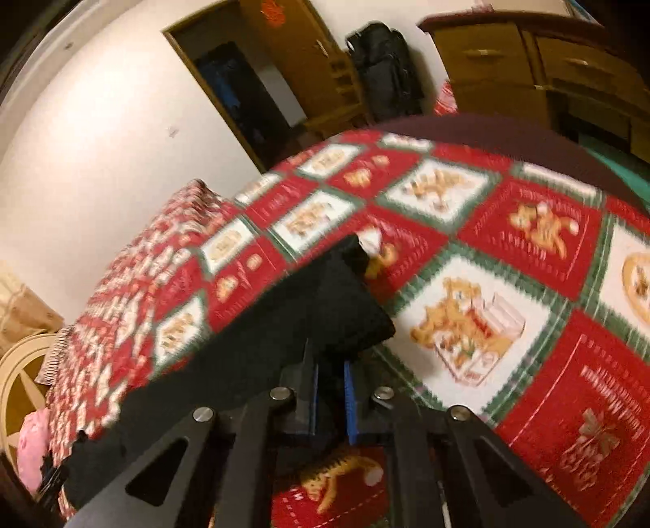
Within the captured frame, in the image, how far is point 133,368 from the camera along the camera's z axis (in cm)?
24.8

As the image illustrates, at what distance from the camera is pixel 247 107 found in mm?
2961

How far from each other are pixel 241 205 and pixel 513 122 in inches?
16.81

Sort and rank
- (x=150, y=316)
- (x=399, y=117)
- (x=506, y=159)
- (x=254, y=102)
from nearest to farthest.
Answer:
(x=506, y=159) → (x=150, y=316) → (x=399, y=117) → (x=254, y=102)

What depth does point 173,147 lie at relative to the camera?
1699 millimetres

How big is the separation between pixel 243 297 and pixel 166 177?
7.521ft

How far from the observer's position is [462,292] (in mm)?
131

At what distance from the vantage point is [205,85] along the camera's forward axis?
1.54m

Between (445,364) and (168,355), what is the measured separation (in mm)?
252

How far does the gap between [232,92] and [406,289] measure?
4009 millimetres

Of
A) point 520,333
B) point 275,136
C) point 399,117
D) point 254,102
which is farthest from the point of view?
point 275,136

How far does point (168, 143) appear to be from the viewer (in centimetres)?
165.5

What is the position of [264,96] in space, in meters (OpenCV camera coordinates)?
(-0.982, -2.842, 3.008)

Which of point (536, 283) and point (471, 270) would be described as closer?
point (536, 283)

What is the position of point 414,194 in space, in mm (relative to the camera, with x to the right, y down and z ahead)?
(78, -77, 207)

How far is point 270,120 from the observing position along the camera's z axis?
326.0 centimetres

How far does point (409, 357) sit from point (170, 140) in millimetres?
2467

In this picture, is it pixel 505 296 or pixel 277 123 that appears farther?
pixel 277 123

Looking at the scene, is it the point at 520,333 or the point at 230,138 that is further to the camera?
the point at 230,138

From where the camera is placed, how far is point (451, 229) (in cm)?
16.3

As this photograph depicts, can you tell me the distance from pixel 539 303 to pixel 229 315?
0.24 meters

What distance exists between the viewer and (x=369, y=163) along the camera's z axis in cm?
28.2

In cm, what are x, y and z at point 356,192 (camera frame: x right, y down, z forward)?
(3.0, -9.3, 25.4)
